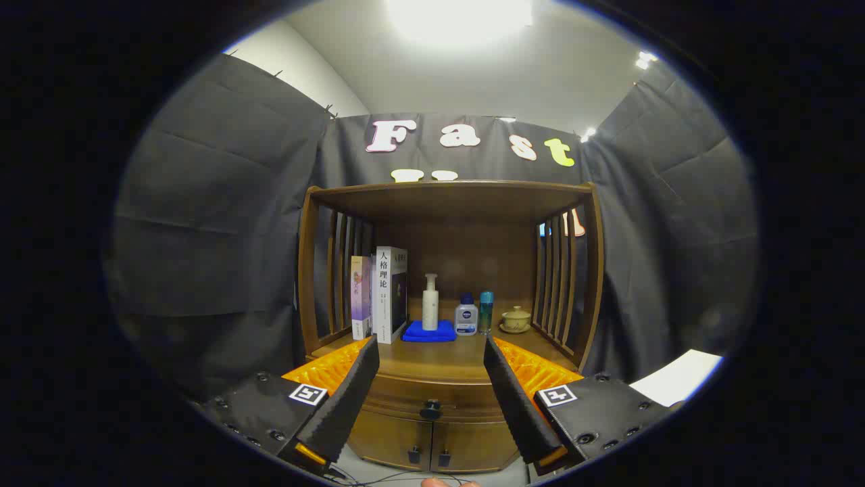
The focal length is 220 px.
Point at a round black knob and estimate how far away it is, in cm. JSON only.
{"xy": [430, 413], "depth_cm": 30.5}
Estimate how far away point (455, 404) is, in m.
0.305
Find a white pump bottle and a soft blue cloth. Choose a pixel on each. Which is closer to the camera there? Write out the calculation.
White pump bottle: pixel (430, 295), depth ≈ 58.5 cm
Soft blue cloth: pixel (415, 333), depth ≈ 52.1 cm
Compare the depths: 52.1 < 58.5
Closer: soft blue cloth
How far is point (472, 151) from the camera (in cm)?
112.8
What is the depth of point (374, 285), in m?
0.526
